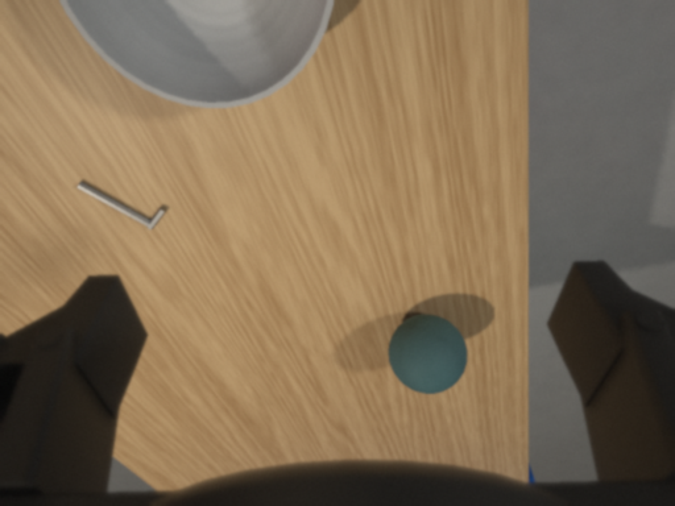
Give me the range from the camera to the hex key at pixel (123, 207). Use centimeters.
32.8
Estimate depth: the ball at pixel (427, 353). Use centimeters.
36.3
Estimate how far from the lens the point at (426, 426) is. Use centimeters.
54.1
